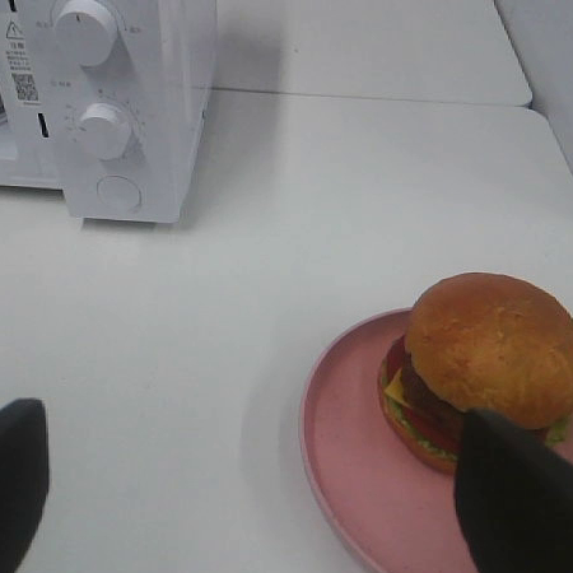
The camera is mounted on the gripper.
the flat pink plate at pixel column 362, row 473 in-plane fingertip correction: 6.6 centimeters to the right / 17.3 centimeters down
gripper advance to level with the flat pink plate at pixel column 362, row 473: 21.6 centimeters
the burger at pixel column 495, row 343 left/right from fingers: 13.0 centimeters to the right
